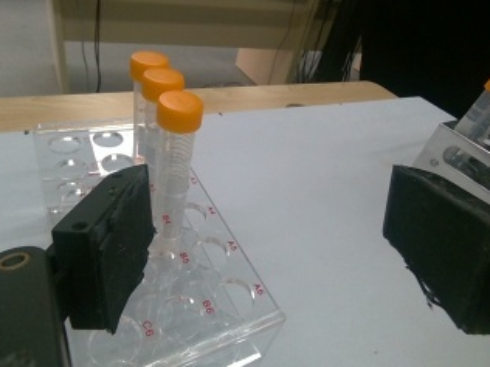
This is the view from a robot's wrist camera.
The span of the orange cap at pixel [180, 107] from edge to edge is 2.0 cm.
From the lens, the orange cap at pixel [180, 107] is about 14.6 cm away.
